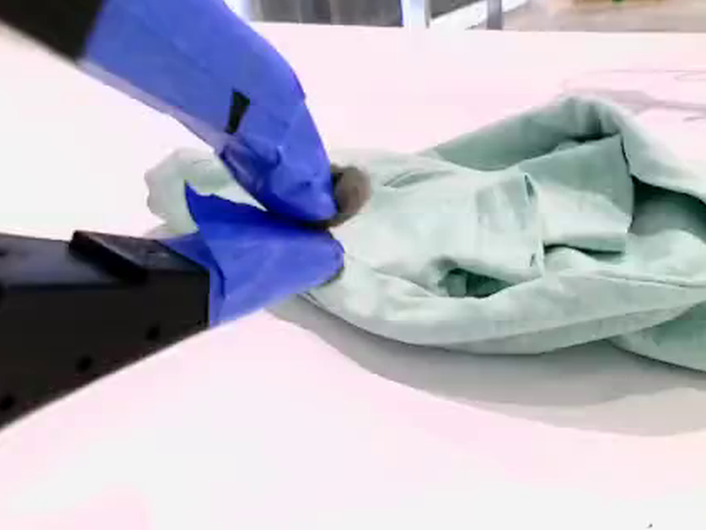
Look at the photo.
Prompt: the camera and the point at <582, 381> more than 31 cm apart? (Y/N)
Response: N

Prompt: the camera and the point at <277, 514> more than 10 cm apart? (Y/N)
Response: Y

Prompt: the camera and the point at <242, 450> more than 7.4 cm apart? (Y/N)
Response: Y

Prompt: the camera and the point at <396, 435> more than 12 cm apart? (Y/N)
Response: Y

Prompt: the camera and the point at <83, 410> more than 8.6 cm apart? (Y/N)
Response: Y

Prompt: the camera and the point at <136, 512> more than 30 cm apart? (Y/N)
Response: N

